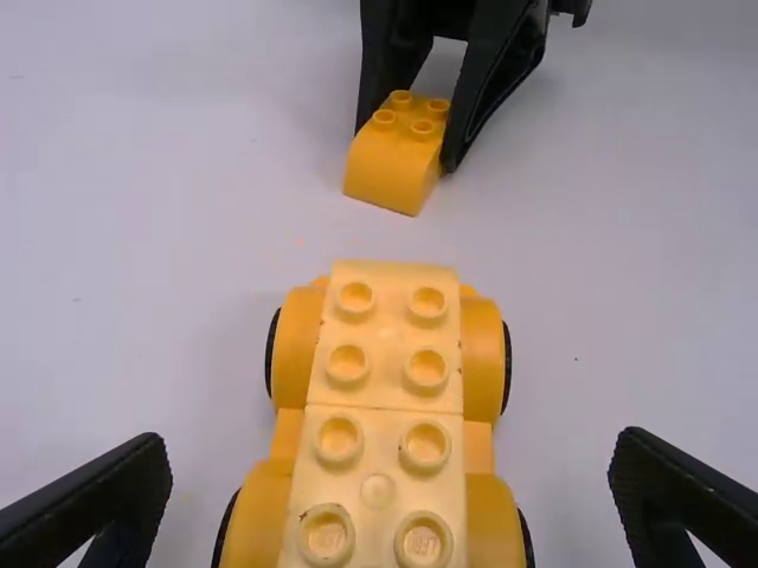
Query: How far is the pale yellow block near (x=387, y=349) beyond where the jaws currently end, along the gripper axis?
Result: I'd say 0.6 in.
